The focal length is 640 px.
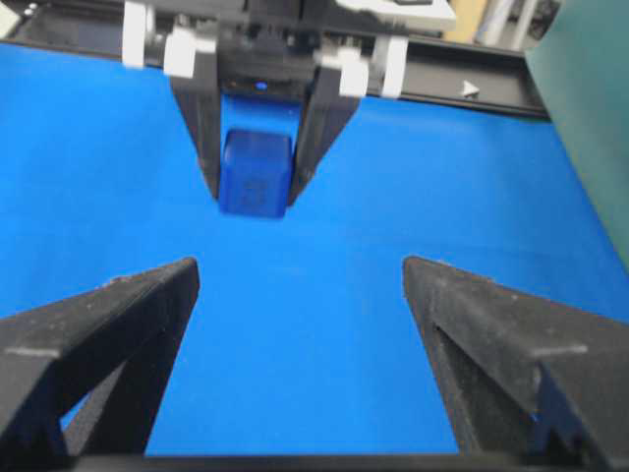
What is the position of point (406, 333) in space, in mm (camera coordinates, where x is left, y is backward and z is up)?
(-74, -495, -69)

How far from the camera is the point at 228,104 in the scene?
0.701 meters

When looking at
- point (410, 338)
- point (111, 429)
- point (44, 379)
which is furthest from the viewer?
point (410, 338)

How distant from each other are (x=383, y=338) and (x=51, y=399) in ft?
1.365

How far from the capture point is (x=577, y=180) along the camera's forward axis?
27.49 inches

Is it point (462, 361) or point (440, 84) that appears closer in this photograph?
point (462, 361)

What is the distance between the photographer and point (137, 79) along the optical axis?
0.710 metres

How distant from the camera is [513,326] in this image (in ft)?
0.321

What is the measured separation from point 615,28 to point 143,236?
1.765 ft

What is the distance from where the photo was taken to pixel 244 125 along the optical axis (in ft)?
2.216

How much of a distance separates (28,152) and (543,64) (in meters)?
0.624

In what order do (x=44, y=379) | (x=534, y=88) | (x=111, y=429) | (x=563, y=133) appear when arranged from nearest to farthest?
(x=44, y=379)
(x=111, y=429)
(x=563, y=133)
(x=534, y=88)

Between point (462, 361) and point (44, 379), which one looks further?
point (462, 361)

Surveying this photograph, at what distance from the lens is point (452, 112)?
76.1 centimetres

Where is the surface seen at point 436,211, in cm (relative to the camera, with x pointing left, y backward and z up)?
(-12.2, -61.7, 3.2)

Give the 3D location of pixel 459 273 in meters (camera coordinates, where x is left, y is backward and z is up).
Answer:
(-0.031, -0.133, -0.006)

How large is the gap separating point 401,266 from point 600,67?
0.354 m

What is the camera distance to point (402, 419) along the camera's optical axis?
0.437 meters

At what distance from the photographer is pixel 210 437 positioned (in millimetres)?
406

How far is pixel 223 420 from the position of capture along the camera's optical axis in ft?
1.364

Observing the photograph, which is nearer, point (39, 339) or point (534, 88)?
point (39, 339)

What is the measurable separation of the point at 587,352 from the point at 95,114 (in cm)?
63.4

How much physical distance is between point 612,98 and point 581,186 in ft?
0.312
